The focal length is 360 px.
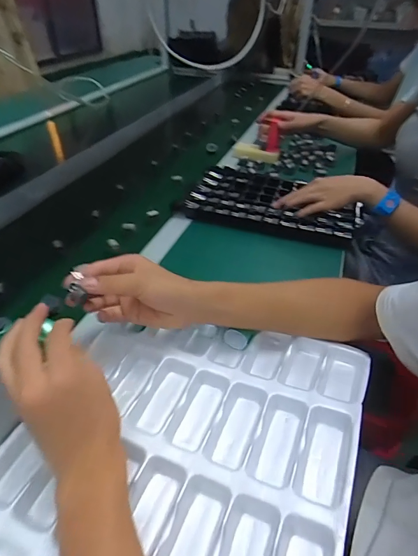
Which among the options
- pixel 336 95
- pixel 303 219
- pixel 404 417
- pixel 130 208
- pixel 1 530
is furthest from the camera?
pixel 336 95

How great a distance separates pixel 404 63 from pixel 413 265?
97.4 cm

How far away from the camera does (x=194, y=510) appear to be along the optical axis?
1.107 feet

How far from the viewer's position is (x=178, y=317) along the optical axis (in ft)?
1.41

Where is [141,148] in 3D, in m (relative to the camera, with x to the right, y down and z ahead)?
(-0.178, -0.345, 0.956)

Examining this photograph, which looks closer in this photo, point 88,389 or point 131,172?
point 88,389

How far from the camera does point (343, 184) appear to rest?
647 mm

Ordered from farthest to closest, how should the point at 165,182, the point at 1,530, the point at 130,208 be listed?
1. the point at 165,182
2. the point at 130,208
3. the point at 1,530

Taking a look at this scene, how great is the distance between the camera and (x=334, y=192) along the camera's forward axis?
2.119 feet

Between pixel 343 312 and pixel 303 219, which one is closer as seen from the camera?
pixel 343 312

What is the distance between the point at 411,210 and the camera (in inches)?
24.53

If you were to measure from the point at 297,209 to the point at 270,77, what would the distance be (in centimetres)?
136.5

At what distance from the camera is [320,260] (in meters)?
0.67

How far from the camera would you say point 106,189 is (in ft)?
2.54

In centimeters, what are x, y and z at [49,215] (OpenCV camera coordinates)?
(-30.6, -12.0, 69.4)

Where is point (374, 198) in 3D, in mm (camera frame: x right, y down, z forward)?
(291, -141, 630)

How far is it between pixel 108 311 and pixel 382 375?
0.88 meters

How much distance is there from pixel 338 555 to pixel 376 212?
516 millimetres

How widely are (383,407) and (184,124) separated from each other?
104.3 centimetres

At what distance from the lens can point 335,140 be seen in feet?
3.19

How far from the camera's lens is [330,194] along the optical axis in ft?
2.12

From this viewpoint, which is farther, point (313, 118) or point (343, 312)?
point (313, 118)

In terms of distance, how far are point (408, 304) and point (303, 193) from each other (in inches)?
12.54
